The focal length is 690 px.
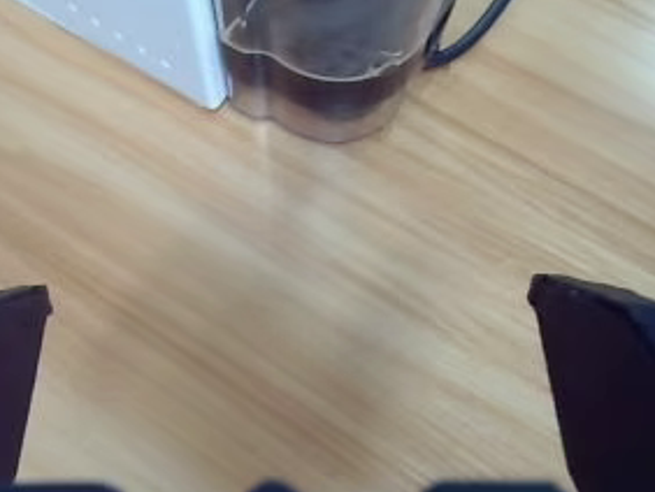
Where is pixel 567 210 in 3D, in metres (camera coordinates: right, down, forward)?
(0.098, -0.014, 0.296)

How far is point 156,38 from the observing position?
0.890ft

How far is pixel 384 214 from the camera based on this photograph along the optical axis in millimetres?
291

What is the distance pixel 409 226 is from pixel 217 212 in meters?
0.08

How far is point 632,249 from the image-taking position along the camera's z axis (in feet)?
0.96

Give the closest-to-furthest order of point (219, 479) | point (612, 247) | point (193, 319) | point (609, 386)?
point (609, 386) < point (219, 479) < point (193, 319) < point (612, 247)

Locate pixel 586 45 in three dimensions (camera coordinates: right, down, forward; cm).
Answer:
(11.2, -8.7, 32.4)

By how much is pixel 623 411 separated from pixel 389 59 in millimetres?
185

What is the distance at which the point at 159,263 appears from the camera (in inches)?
10.94

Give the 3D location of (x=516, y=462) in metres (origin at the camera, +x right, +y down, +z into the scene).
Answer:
(0.071, 0.082, 0.260)

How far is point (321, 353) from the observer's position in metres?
0.27

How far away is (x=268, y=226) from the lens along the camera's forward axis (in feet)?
0.94

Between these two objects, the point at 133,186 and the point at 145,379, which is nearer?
the point at 145,379

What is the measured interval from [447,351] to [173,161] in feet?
0.45

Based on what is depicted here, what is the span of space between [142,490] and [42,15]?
8.49 inches

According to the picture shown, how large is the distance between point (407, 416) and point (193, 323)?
0.09 meters

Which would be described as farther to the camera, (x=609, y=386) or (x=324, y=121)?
(x=324, y=121)

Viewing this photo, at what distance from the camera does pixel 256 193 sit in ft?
0.95

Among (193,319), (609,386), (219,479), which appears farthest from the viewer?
(193,319)

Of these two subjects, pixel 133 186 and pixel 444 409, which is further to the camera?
pixel 133 186

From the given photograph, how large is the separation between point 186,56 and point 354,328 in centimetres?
12.3

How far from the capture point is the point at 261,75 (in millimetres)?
274

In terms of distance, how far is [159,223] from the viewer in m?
0.28
